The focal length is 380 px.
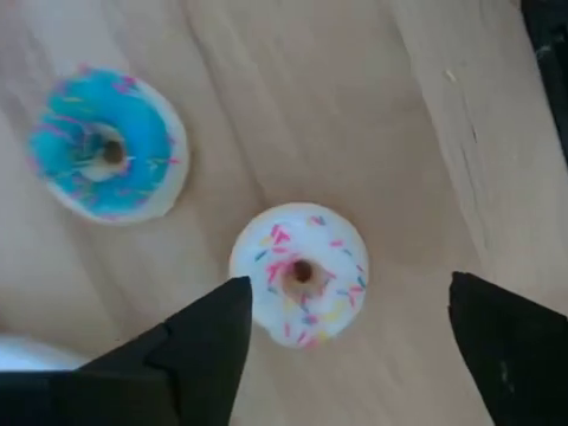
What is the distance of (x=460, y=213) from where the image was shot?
144 millimetres

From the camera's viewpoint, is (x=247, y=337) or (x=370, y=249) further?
(x=370, y=249)

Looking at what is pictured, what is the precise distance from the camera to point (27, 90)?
0.139 meters

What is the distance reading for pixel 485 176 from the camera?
143mm

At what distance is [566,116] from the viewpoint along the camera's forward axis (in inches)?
5.49

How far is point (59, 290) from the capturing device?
0.148 metres

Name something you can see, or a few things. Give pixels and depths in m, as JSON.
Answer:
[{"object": "tiny white sprinkled donut", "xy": [299, 275], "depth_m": 0.133}, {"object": "tiny blue donut", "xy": [109, 146], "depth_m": 0.133}]

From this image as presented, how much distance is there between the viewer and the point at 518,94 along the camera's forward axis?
0.139 meters

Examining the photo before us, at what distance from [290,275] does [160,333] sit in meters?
0.065

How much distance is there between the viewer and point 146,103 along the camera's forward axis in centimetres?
12.2

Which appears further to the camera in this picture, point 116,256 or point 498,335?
point 116,256

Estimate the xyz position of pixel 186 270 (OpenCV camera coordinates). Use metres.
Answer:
(-0.036, 0.022, 0.147)

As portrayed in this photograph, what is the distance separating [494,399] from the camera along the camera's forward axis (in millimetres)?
80

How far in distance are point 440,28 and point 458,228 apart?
0.246 ft

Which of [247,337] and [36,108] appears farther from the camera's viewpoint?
[36,108]

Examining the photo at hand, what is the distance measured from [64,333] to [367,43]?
15.6 centimetres

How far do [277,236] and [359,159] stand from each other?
0.043 m

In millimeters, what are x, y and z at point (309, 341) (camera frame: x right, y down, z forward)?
(9, 43, 129)
